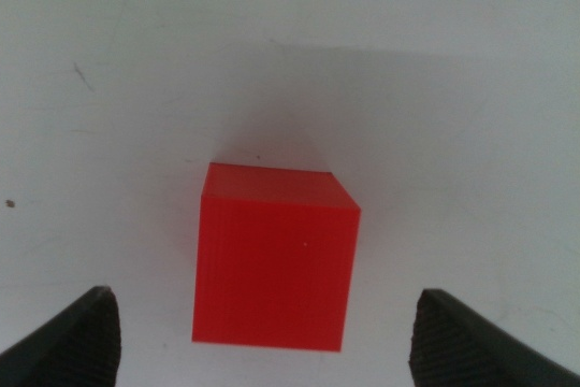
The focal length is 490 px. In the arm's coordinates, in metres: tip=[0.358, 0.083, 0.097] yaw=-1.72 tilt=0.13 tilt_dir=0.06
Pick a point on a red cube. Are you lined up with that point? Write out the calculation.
Red cube: pixel (276, 256)
Spot straight below the gripper: (266, 273)
Error right in the image ≈ 0.002 m
Error up in the image ≈ 0.005 m
Image right, in the arm's axes = (cos(yaw), sin(yaw)) = (cos(-1.72), sin(-1.72)) = (-0.149, -0.989)
Image up, in the arm's axes = (-sin(yaw), cos(yaw)) = (0.989, -0.149)
Move = error right × image right + error up × image up = 0.002 × (-0.149, -0.989) + 0.005 × (0.989, -0.149) = (0.005, -0.003) m
Target = tip + move = (0.358, 0.083) + (0.005, -0.003) = (0.363, 0.080) m
Distance to move = √(0.005² + (-0.003)²) = 0.006 m
Lined up (within 0.02 m)? 0.006 < 0.02, so yes
